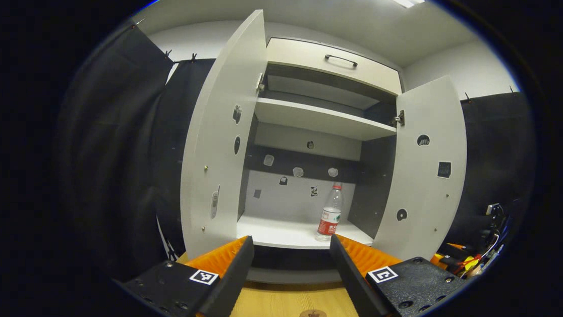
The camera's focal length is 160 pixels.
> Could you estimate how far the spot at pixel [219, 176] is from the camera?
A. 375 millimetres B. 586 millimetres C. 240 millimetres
C. 240 millimetres
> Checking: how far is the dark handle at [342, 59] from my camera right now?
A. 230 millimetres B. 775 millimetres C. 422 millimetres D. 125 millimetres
C. 422 millimetres
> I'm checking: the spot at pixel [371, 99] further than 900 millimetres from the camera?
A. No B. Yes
A. No
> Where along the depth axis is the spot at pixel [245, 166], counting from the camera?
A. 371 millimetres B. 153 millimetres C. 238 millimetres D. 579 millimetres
D. 579 millimetres
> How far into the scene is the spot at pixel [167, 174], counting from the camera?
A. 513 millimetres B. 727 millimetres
B. 727 millimetres
